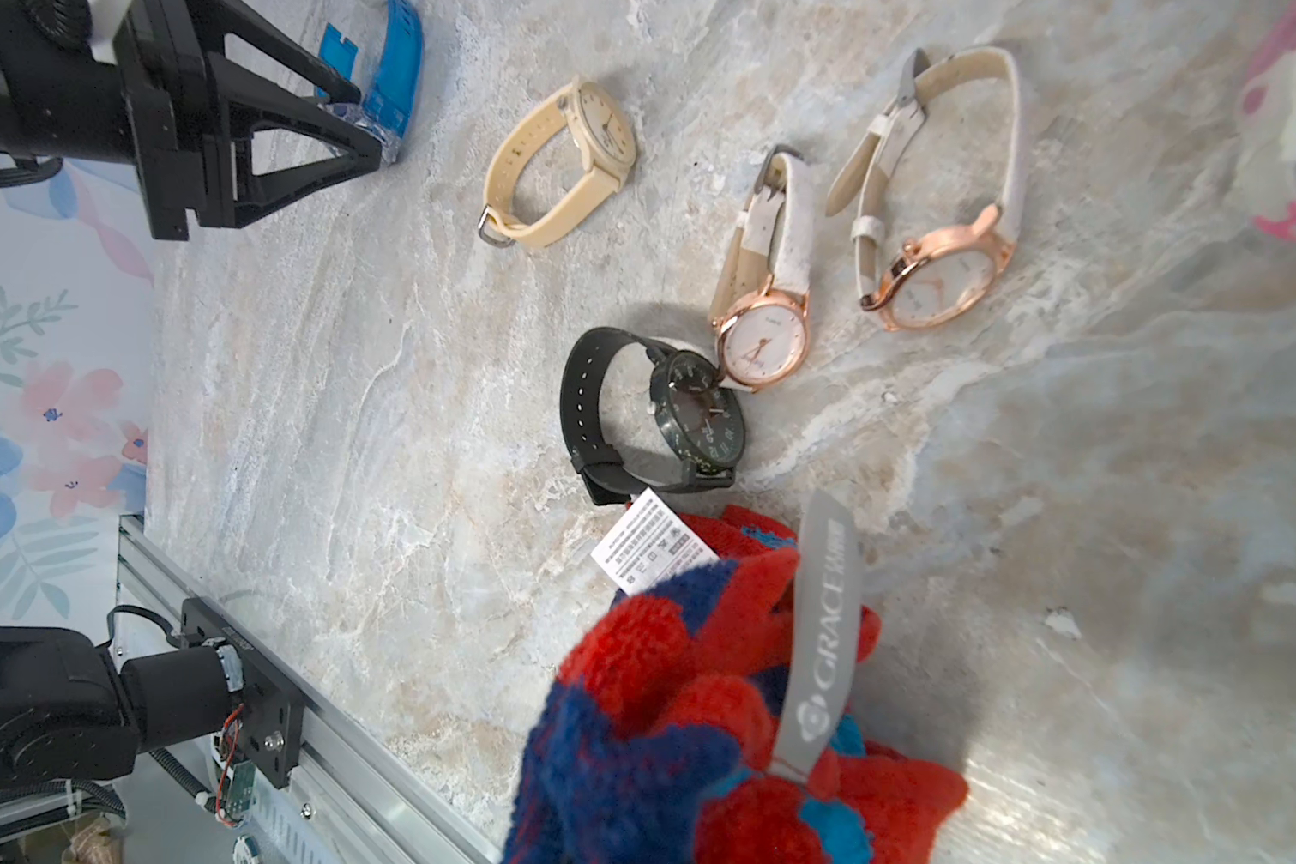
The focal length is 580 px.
(1) If the beige watch at (582, 108) shifted slightly right in the frame, would the horizontal distance between the beige watch at (582, 108) and the rose-gold watch at (949, 265) shrink?
[a] yes [b] no
Solution: a
(2) If the photo were rotated 180 degrees, would the beige watch at (582, 108) be to the left or right of the rose-gold watch at (949, 265)?
[a] left [b] right
Solution: b
